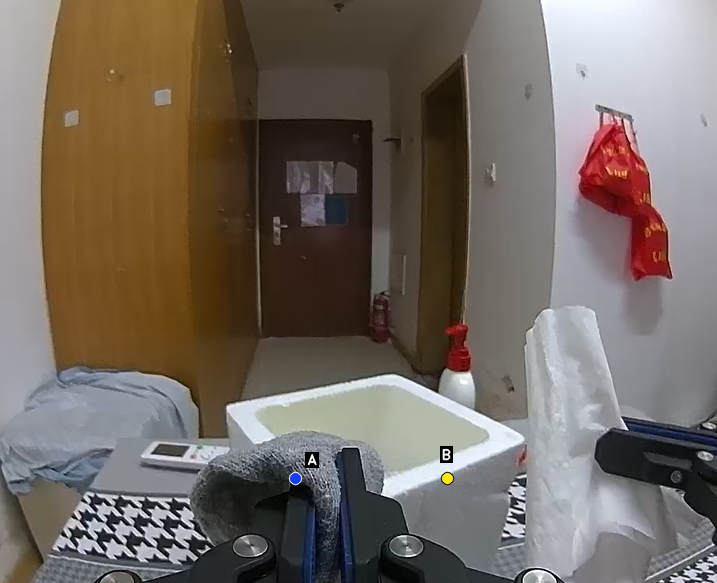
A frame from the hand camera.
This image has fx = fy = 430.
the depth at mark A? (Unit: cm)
9.2 cm
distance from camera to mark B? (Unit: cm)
24.5 cm
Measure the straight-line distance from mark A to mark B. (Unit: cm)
18.4 cm
